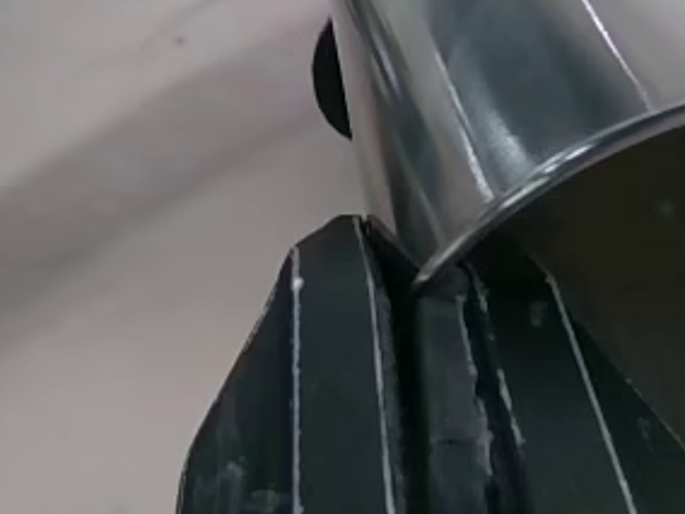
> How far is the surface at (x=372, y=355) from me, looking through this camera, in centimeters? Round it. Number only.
7
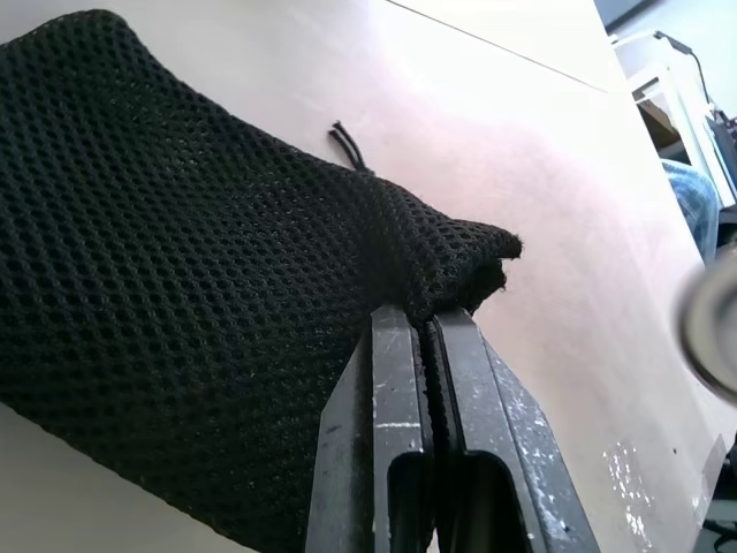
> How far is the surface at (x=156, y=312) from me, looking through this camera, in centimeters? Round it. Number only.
9
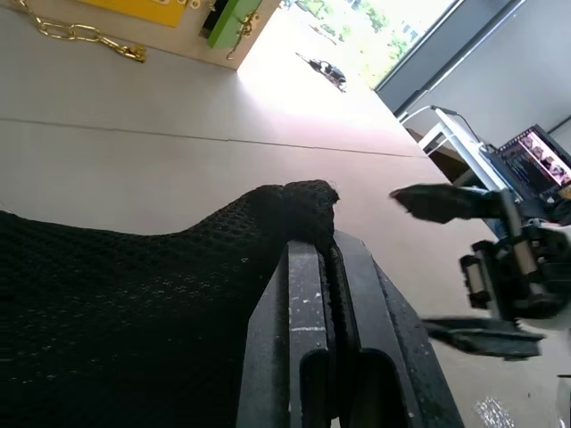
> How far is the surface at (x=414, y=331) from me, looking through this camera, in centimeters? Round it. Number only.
6
